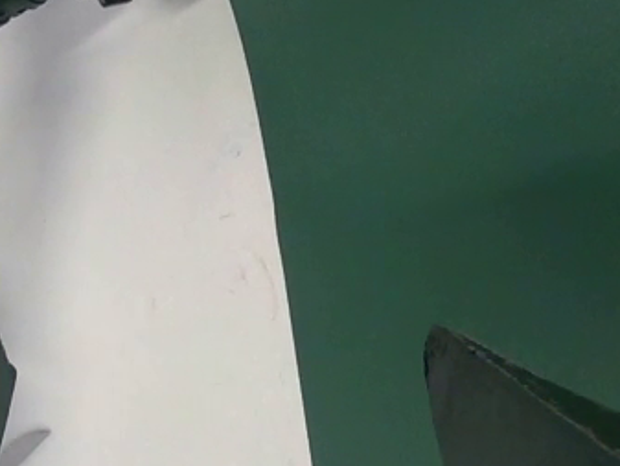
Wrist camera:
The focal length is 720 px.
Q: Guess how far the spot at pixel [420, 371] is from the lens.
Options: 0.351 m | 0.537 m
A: 0.351 m
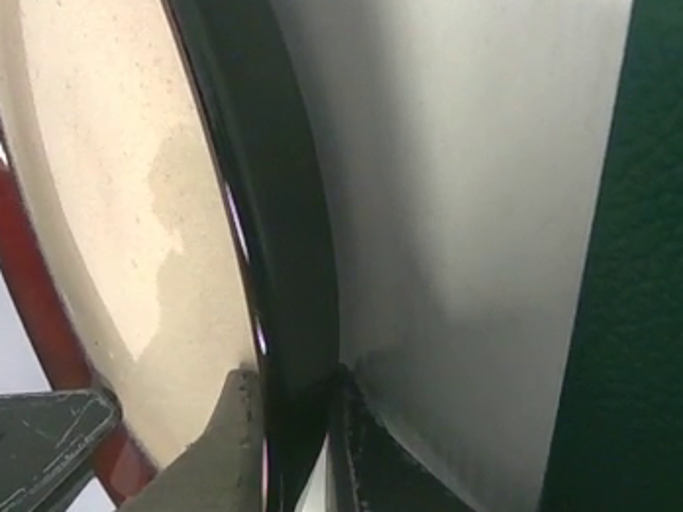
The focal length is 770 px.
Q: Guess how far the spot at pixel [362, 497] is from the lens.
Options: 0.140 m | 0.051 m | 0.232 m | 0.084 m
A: 0.084 m
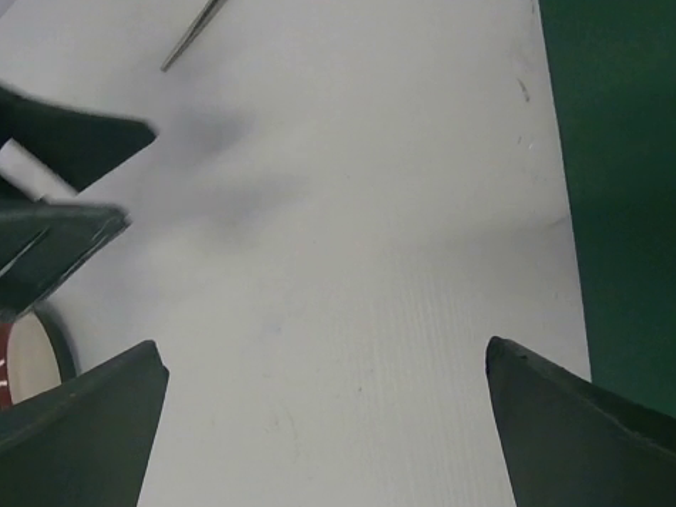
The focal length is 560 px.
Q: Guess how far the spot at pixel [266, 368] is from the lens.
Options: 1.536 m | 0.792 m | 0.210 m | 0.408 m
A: 0.408 m
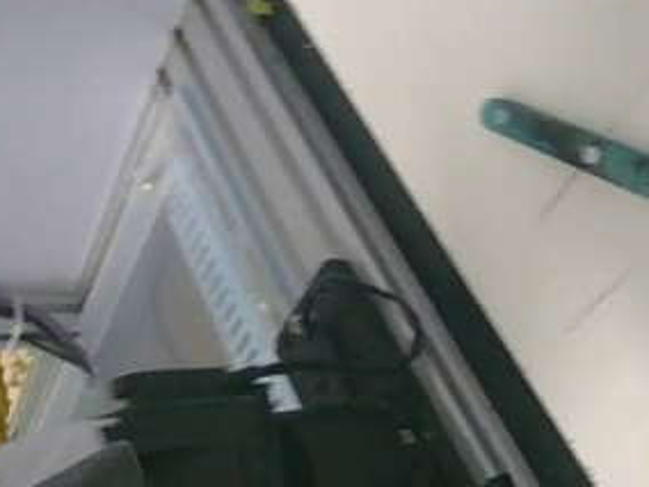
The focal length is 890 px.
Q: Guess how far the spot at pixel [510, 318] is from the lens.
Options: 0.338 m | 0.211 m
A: 0.338 m
